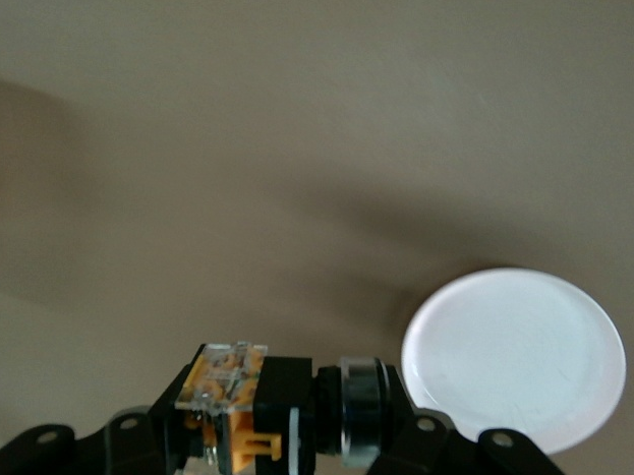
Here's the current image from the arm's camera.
Going straight from the switch near x=263, y=413 to the plate near x=512, y=358 covers 13 inches.
Checking pixel x=434, y=33 against the switch near x=263, y=413, the farther from the camera turns out to be pixel x=434, y=33.
From where the picture was taken, the plate near x=512, y=358 is about 14 inches away.
Relative to the camera, pixel x=376, y=283 sits at a depth of 15 inches.
From the lens, pixel x=488, y=352 is about 15 inches away.
The actual distance between pixel x=376, y=283 and pixel x=210, y=35 is close to 11 inches.
